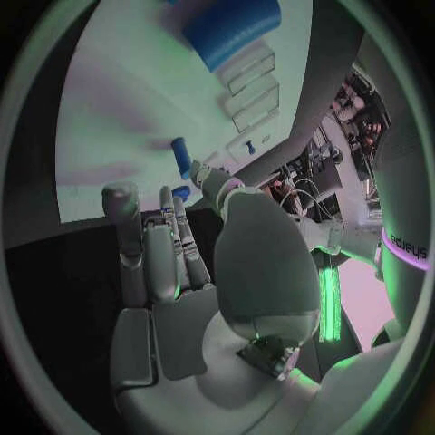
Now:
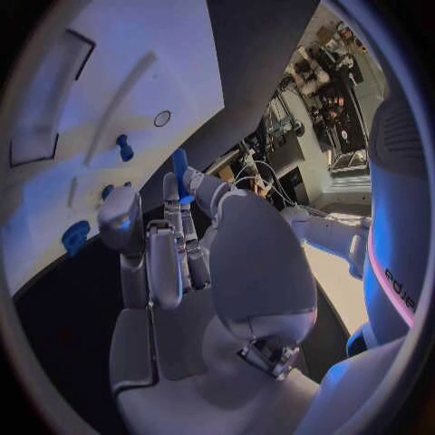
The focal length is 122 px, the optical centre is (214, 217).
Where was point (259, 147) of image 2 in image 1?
[302, 169]
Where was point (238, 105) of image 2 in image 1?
[295, 135]
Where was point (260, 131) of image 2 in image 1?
[304, 156]
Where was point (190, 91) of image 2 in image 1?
[280, 126]
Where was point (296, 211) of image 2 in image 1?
[333, 223]
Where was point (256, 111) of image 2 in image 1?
[303, 137]
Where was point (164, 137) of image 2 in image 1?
[257, 148]
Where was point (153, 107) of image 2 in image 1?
[265, 130]
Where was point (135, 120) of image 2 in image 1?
[257, 133]
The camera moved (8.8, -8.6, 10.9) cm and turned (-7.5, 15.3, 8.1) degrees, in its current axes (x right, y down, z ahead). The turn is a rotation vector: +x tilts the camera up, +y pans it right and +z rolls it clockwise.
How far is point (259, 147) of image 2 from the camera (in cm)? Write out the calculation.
Same point in image 1: (302, 169)
Lens distortion: too large to triangulate
Depth ≈ 67.0 cm
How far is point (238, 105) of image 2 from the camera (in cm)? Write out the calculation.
Same point in image 1: (295, 135)
Lens distortion: too large to triangulate
Depth ≈ 22.8 cm
